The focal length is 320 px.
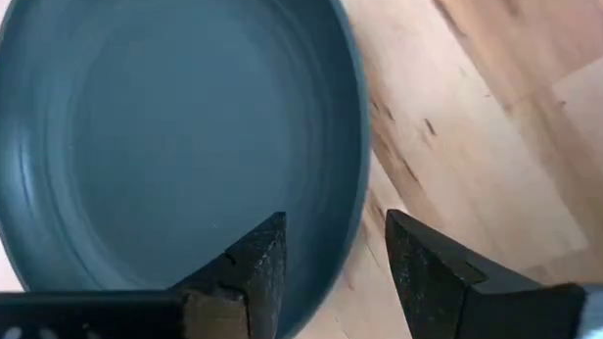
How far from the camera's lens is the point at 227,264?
6.8cm

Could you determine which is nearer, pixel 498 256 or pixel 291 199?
pixel 498 256

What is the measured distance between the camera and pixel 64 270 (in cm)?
16.1

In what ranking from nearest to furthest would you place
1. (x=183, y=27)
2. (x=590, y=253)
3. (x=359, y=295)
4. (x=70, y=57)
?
1. (x=590, y=253)
2. (x=359, y=295)
3. (x=183, y=27)
4. (x=70, y=57)

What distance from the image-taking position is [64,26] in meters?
0.161

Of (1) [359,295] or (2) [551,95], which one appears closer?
(2) [551,95]

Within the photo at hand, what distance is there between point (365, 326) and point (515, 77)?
0.105 meters

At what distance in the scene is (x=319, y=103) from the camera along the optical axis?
0.123 meters

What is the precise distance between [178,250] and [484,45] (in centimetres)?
15.3

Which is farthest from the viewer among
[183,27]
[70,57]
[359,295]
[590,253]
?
[70,57]

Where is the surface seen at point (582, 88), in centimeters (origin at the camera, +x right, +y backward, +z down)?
(8.7, -9.5, -2.5)

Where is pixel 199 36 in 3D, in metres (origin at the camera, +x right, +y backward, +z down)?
(-0.046, -0.142, -0.059)

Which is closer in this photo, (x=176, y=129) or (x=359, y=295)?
(x=359, y=295)

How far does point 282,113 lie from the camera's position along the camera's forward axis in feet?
0.428

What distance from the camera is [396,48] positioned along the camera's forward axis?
0.116 meters

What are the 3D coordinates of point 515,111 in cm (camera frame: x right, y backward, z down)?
(7.1, -10.2, -1.9)

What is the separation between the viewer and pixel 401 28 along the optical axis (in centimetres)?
11.5

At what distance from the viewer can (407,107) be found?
0.115m

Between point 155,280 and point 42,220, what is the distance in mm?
69

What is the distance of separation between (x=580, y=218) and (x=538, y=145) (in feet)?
0.085

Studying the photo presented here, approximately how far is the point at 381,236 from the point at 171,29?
0.429ft

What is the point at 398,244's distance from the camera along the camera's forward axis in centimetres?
9.0
